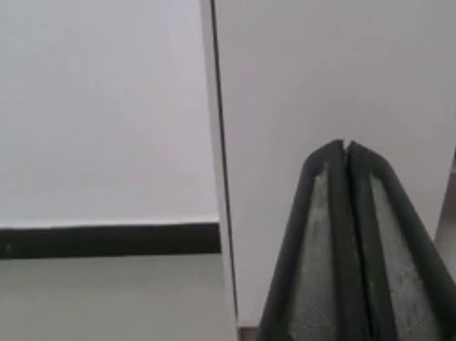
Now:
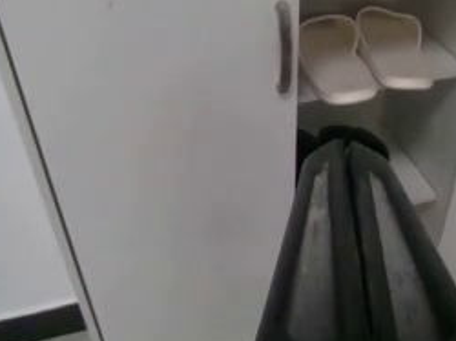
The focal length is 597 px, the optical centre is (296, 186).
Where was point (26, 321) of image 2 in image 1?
[157, 232]
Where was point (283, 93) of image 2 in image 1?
out of view
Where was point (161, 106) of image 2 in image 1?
out of view
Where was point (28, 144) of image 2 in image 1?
out of view
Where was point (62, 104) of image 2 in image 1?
out of view
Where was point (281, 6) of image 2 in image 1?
out of view
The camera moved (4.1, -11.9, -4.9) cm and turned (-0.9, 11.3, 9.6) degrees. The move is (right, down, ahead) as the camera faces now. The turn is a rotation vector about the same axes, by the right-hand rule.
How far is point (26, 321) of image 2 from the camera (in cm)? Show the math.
Same point in image 1: (157, 232)
Lens distortion: small
Corrected for the turn = (157, 232) rotated by (0.9, -11.3, -9.6) degrees = (36, 260)
Shift in y = 260 - 321 = -61 px
Pixels from centre = 260 - 186 = 74 px
Depth = (focal length * move down - pixels from centre * move ahead) / shift = (597 * (-11.9) - 74 * (-4.9)) / (-61) = (-7104.3 - (-362.6)) / (-61) = -6741.7 / (-61) = 110.5 cm
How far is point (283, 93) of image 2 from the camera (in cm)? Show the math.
Same point in image 1: out of view, so can't triangulate
Depth by eye ~ 60.3 cm
